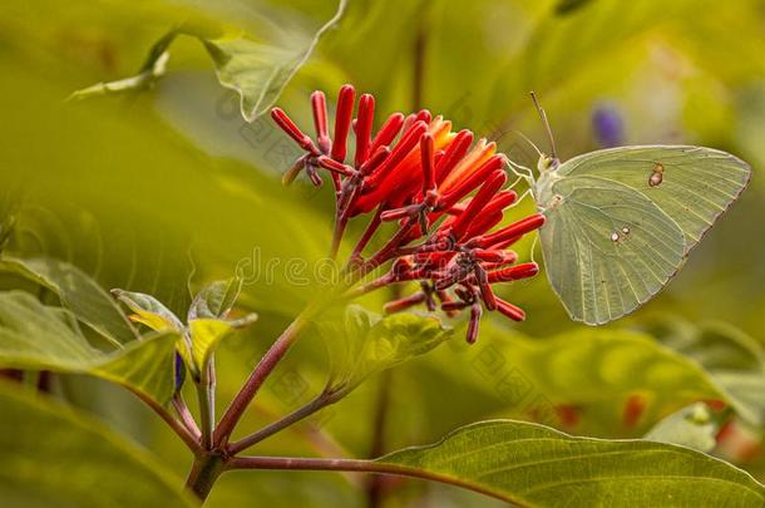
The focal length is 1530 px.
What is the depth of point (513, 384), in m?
0.37
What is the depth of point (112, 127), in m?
0.17
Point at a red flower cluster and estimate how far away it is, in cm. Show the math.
Position in the image: (419, 201)
Edge pixels: (311, 100), (524, 314)
Size in pixels = sqrt((524 - 311)^2 + (314 - 100)^2) = 302 px
Physical size: about 5.1 cm
Depth = focal length * physical size / size in pixels = 1530 * 5.1 / 302 = 25.8 cm
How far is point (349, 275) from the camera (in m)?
0.25
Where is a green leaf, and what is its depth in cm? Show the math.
Position in the image: (375, 344)
Edge pixels: (330, 356), (450, 329)
Size in pixels = sqrt((450 - 330)^2 + (356 - 329)^2) = 123 px
Physical size: about 2.1 cm
Depth = focal length * physical size / size in pixels = 1530 * 2.1 / 123 = 26.1 cm
